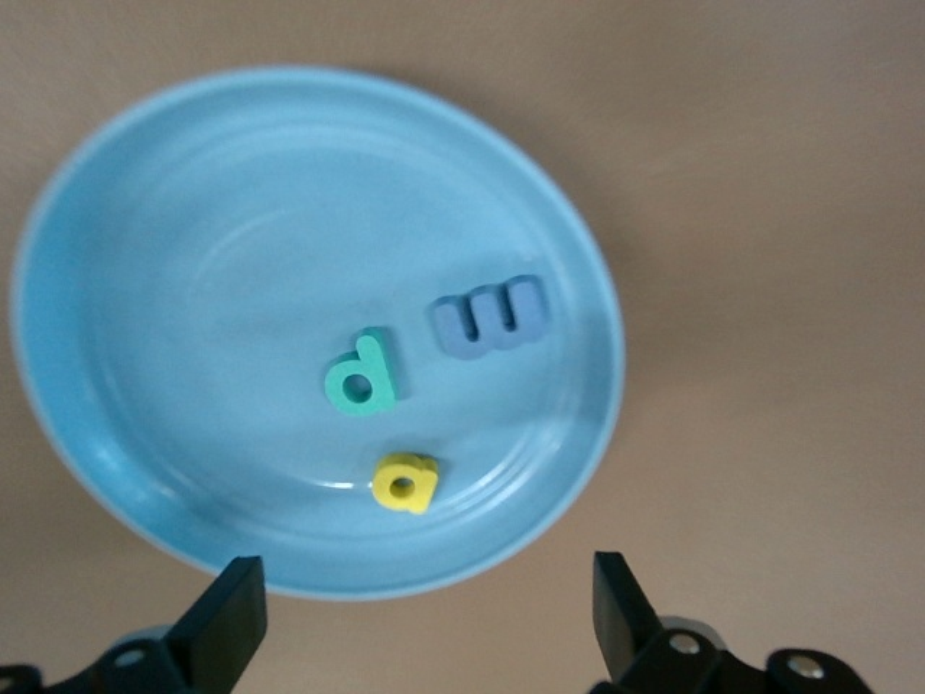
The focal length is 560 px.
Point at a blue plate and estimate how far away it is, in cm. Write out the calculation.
Pixel: (175, 289)
Opposite edges: (22, 239), (613, 424)
Apparent size = sqrt((613 - 22)^2 + (424 - 239)^2) = 619 px
True size: about 19.3 cm
Depth = focal length * true size / apparent size = 560 * 19.3 / 619 = 17.5 cm
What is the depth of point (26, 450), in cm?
22.3
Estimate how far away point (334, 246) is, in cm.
18.8
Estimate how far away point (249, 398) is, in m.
0.213
